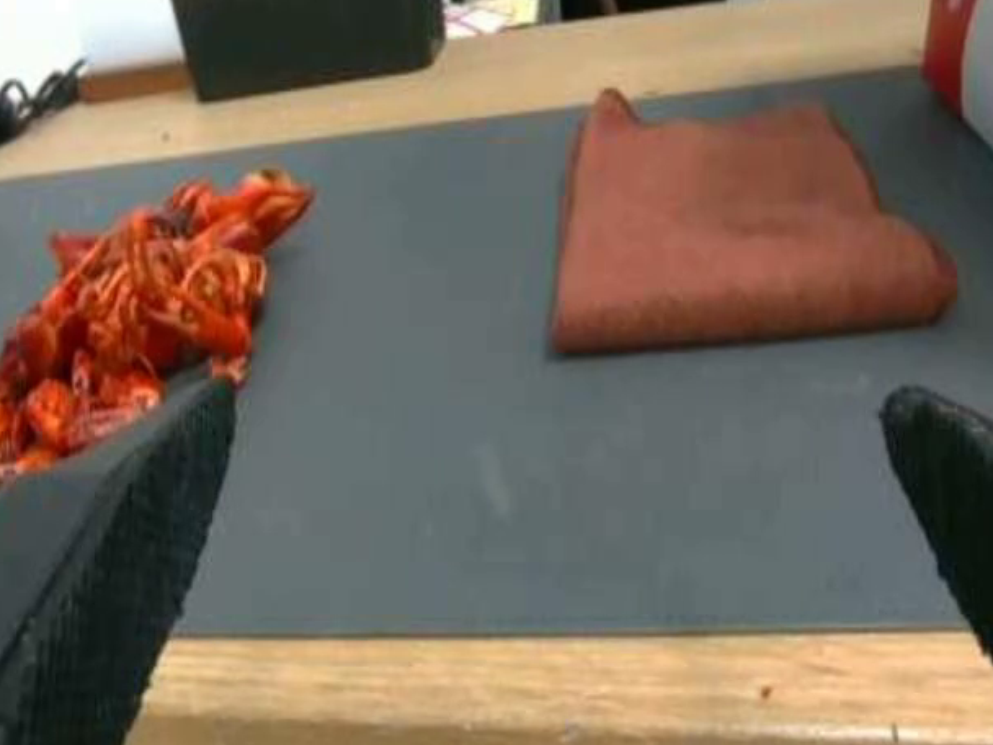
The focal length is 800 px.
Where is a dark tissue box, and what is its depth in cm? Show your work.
Position in the image: (365, 17)
Edges: (185, 48), (442, 3)
Apparent size = √((442 − 185)² + (48 − 3)²) = 261 px
Actual size ≈ 24.2 cm
Distance from the camera = focal length × actual size / apparent size = 800 × 24.2 / 261 = 74.2 cm
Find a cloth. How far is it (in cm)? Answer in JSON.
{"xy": [745, 229], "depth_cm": 33.5}
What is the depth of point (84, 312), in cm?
35.7
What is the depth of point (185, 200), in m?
0.437
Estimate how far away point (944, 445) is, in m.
0.108
